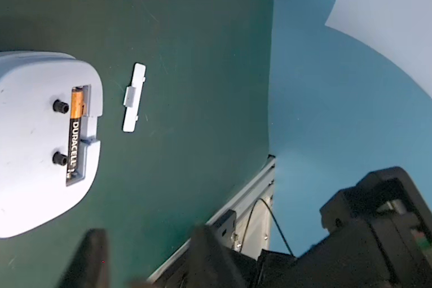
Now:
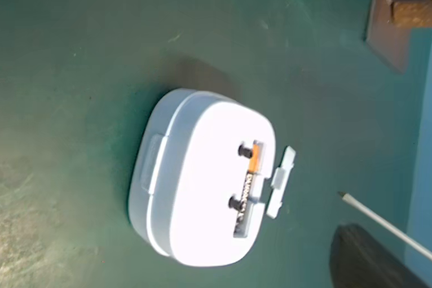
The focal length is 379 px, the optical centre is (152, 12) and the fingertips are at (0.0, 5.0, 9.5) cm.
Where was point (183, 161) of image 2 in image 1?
out of view
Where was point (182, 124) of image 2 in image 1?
out of view
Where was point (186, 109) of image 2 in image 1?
out of view
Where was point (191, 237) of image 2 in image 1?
[12, 209]
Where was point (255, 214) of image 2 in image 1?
[90, 154]
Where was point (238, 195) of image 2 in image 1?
[64, 147]
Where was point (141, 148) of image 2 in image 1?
out of view
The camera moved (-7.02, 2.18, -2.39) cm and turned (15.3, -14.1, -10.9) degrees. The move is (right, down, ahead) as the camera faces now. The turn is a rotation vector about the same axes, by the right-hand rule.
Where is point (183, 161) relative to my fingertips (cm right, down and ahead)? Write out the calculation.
Match in image 1: out of view, so can't triangulate
Depth by eye ≈ 20.1 cm
Right of the camera ≈ 1.7 cm
Down from the camera ≈ 7.3 cm
From the fingertips = (right, down, depth) - fingertips = (1.7, 7.3, 20.1) - (0.0, 5.0, 9.5) = (1.7, 2.3, 10.6) cm
Would closing now pinch that exact spot? no
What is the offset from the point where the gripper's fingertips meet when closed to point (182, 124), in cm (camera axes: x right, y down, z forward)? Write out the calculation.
Match in image 1: out of view, so can't triangulate
Depth by eye ≈ 21.0 cm
Right of the camera ≈ 1.7 cm
Down from the camera ≈ 5.8 cm
From the fingertips = (right, down, depth) - fingertips = (1.7, 5.8, 21.0) - (0.0, 5.0, 9.5) = (1.7, 0.8, 11.5) cm
Would closing now pinch that exact spot? no
